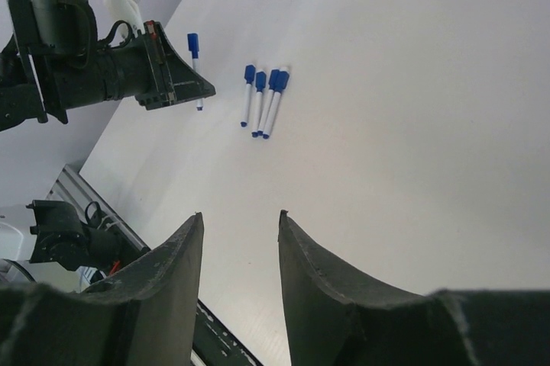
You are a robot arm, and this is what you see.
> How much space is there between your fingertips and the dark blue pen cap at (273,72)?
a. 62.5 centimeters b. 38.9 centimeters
b. 38.9 centimeters
